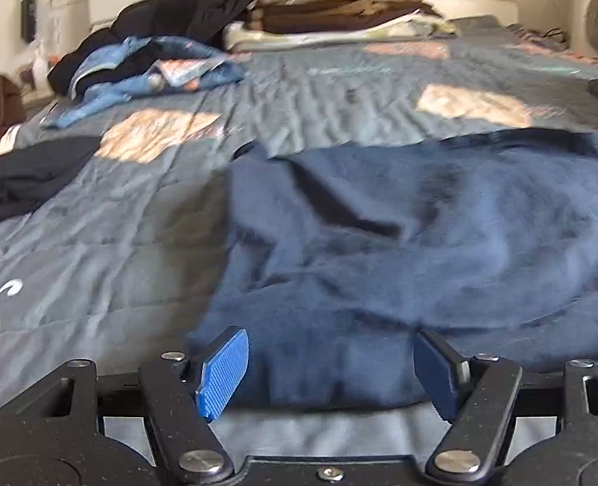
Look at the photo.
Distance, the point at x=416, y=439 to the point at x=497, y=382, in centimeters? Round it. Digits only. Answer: 14
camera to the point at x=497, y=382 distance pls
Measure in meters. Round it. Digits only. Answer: 0.09
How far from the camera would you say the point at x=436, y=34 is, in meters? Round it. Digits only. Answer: 1.21
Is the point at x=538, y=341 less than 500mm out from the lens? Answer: yes
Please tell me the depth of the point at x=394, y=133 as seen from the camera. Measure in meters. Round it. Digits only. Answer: 0.56
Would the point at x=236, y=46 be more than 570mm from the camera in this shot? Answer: yes
